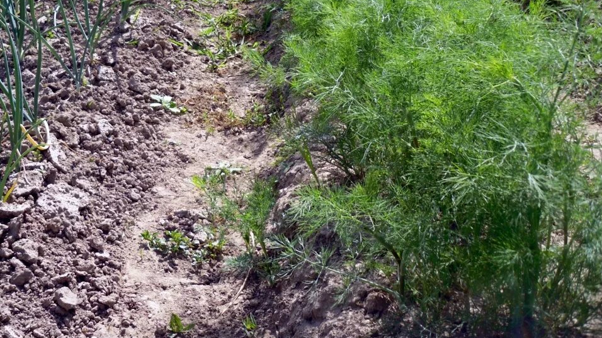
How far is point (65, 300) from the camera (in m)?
2.068
